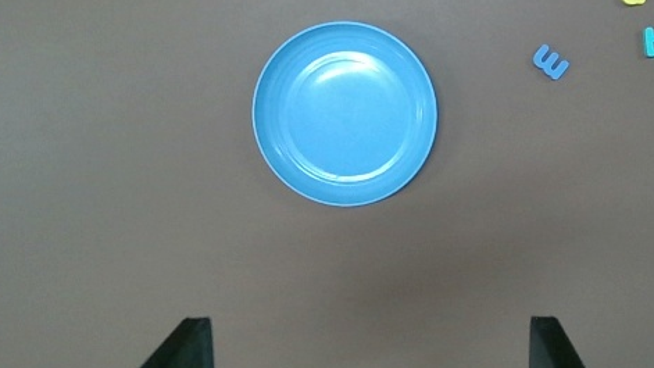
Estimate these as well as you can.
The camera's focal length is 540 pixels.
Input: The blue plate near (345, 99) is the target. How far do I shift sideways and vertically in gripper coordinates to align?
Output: 2.3 inches left, 2.1 inches up.
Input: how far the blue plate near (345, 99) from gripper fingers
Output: 17.3 inches.
